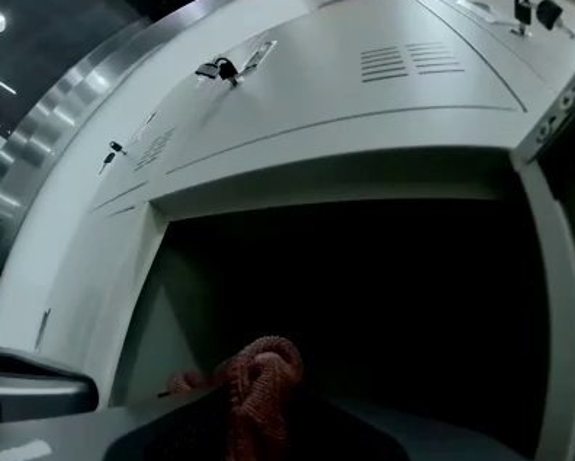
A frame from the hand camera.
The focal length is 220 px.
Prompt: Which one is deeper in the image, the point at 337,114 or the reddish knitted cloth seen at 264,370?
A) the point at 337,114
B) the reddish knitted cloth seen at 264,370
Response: A) the point at 337,114

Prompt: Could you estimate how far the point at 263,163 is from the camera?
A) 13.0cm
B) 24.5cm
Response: A) 13.0cm

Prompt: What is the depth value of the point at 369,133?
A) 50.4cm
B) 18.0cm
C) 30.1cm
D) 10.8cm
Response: D) 10.8cm

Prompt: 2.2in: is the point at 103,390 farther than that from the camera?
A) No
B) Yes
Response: B) Yes

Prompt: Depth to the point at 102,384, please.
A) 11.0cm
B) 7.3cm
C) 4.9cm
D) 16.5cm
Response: A) 11.0cm

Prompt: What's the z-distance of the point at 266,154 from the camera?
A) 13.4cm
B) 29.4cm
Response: A) 13.4cm

